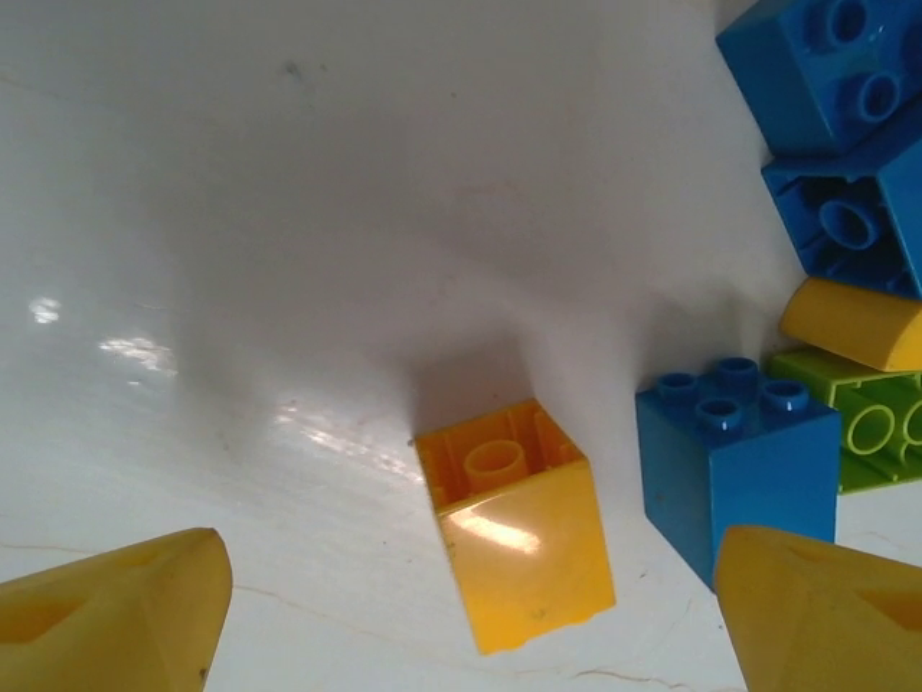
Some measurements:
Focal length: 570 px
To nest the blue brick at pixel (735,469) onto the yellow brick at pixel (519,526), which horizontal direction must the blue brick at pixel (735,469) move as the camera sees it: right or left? Left
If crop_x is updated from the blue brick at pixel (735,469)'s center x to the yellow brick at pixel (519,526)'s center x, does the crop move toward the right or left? Left
